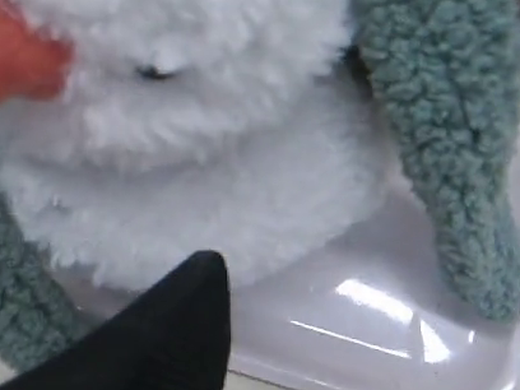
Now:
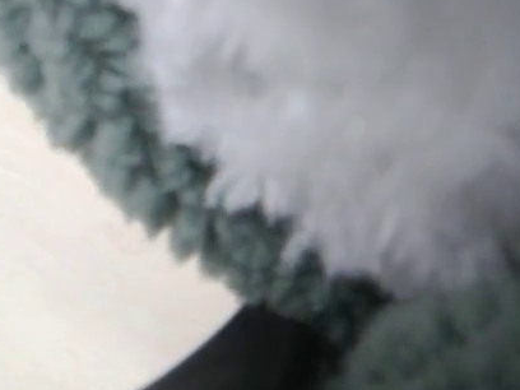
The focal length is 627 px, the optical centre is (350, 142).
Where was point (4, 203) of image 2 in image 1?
out of view
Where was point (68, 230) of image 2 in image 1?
out of view
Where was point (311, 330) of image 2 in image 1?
on the gripper
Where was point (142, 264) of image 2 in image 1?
out of view
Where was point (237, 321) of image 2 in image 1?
on the gripper
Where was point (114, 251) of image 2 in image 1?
out of view
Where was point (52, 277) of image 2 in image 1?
out of view
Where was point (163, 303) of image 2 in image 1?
out of view
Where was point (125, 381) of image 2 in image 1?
out of view
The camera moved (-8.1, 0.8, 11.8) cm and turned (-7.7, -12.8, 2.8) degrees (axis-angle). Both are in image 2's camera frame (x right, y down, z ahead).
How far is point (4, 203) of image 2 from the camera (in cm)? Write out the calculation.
In image 1: out of view, so can't triangulate
Depth by eye ≈ 16.6 cm
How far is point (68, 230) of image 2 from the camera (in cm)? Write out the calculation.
In image 1: out of view, so can't triangulate
Depth by eye ≈ 16.0 cm
